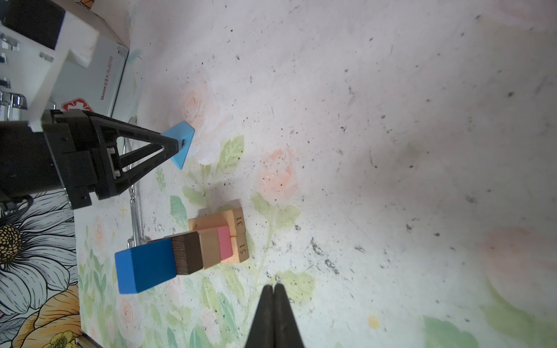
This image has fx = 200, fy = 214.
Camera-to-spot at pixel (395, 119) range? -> 0.131 meters.
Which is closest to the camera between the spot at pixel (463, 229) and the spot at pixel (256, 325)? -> The spot at pixel (256, 325).
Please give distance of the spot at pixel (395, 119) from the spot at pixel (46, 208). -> 0.786 meters.
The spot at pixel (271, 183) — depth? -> 0.185 meters.
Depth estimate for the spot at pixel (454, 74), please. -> 0.115 meters.
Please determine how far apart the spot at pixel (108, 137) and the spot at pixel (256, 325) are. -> 0.194 meters.
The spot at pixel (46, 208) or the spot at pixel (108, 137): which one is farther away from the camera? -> The spot at pixel (46, 208).
